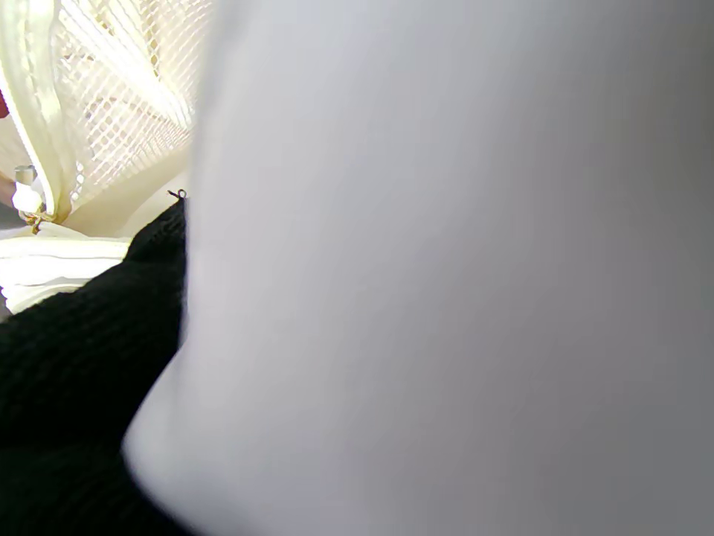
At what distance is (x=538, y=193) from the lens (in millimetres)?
61

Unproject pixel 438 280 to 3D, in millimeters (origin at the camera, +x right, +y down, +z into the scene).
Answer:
(12, 2, 60)

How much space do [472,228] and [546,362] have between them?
0.073 feet

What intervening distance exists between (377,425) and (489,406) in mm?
16

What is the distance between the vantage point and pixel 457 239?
0.061 meters

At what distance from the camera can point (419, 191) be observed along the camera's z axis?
2.41 inches

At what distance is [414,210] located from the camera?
0.201 feet

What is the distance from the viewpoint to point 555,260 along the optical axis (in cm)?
6.0

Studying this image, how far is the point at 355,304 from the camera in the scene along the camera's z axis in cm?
6.1

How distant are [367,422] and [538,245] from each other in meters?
0.036

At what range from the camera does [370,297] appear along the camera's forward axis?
0.198 ft

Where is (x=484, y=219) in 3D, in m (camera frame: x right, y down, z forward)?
(0.019, -0.007, 0.061)

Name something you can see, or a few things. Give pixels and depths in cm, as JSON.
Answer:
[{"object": "blurred pale grey-white mass", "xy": [486, 298], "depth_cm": 6.0}]

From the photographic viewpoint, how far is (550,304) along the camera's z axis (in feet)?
0.196
